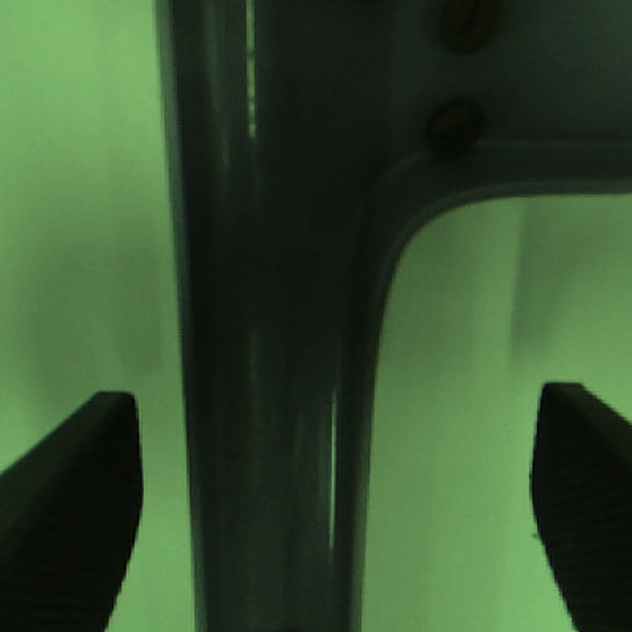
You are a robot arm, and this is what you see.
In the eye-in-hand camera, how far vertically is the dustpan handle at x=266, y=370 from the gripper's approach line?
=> 0.1cm up
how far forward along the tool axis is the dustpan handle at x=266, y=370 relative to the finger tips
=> roughly 2.0cm
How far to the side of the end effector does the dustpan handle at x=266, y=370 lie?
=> 1.2cm to the left
